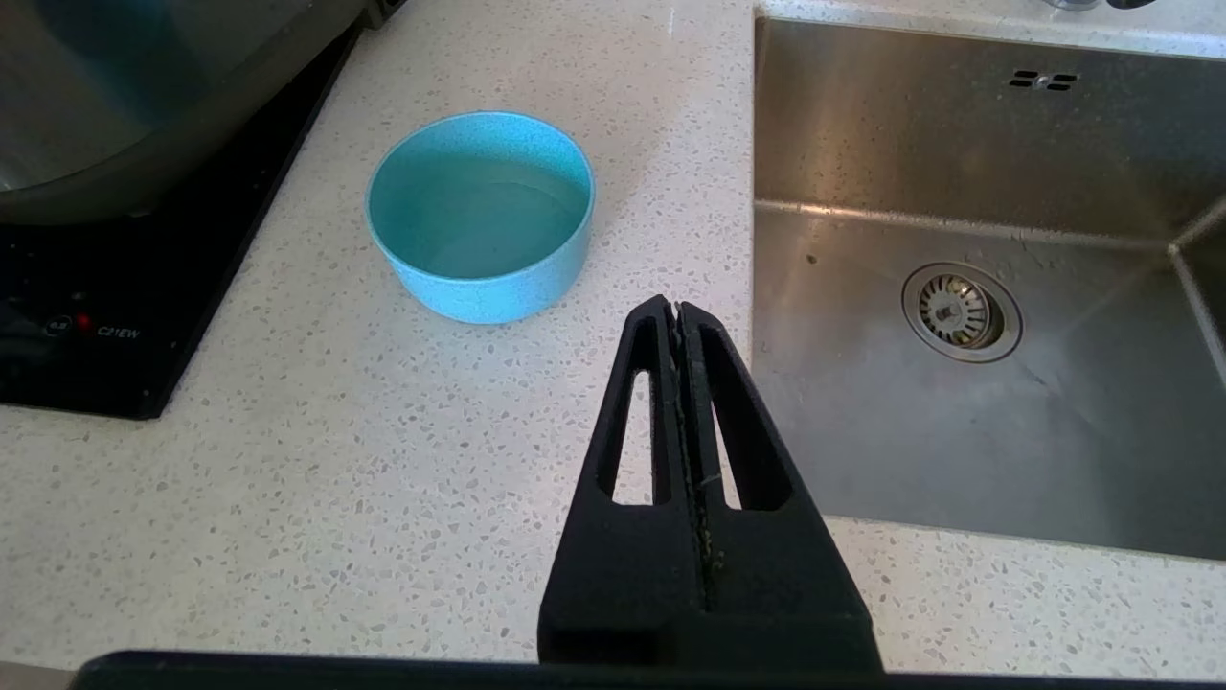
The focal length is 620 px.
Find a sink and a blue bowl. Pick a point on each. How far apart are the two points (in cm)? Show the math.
Sink: at (976, 287), depth ≈ 49.8 cm
Blue bowl: at (479, 217), depth ≈ 34.1 cm
Offset across the image ≈ 37.0 cm
Depth offset = 49.8 - 34.1 = 15.7 cm
Distance = sqrt(offset across the image^2 + depth offset^2) = sqrt(37.0^2 + 15.7^2) = 40.2 cm
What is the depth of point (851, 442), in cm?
43.2
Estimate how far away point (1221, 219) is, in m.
0.478
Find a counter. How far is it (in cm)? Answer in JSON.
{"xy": [336, 479], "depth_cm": 27.8}
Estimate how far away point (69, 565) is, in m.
0.259
